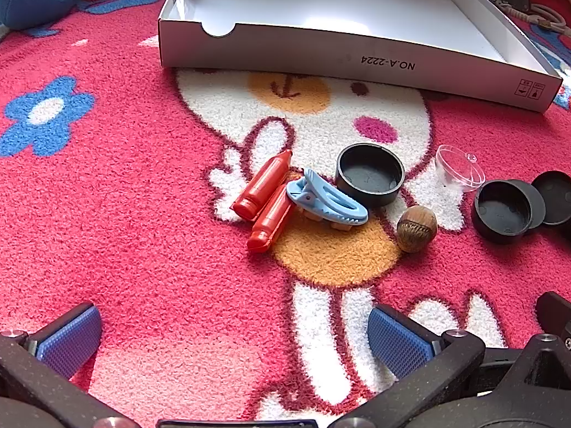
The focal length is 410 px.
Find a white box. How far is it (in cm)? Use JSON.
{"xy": [259, 9], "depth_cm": 32.3}
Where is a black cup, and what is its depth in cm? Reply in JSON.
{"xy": [369, 170], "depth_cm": 19.6}
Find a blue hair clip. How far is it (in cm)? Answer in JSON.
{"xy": [323, 202], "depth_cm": 17.0}
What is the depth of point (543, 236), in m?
0.180
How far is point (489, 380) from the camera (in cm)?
8.1
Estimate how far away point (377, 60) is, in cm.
24.0
